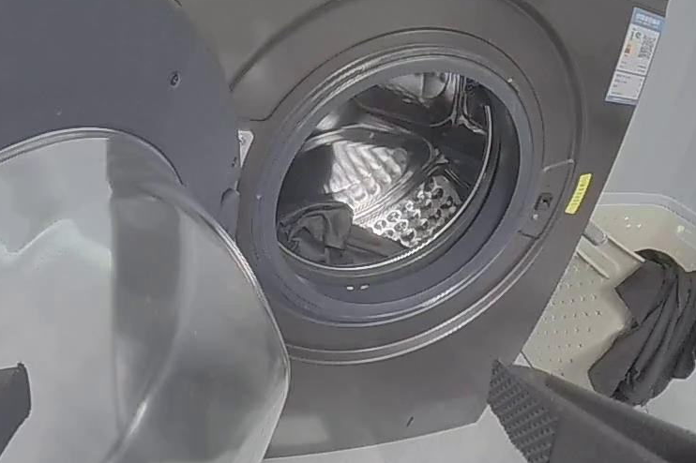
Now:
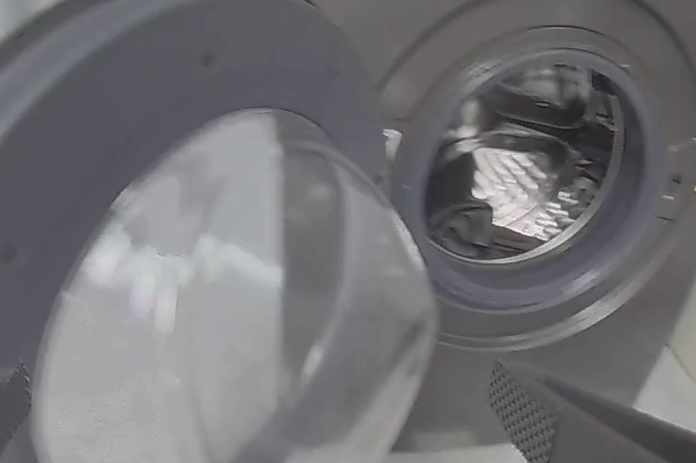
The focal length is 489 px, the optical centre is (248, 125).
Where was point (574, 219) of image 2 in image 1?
[430, 222]
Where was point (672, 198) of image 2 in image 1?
[538, 216]
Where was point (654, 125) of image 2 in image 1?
[530, 142]
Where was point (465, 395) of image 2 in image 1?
[318, 401]
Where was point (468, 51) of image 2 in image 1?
[344, 46]
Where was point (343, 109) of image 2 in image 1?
[185, 117]
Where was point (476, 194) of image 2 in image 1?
[330, 187]
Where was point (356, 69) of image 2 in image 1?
[206, 67]
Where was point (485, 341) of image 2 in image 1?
[335, 352]
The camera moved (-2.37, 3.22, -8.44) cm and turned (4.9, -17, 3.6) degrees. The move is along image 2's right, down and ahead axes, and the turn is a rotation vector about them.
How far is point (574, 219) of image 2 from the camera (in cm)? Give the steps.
In image 1: (430, 222)
Lens distortion: too large to triangulate
Depth by eye ≈ 61.2 cm
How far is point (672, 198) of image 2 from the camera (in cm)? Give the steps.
In image 1: (538, 216)
Lens distortion: too large to triangulate
Depth by eye ≈ 48.9 cm
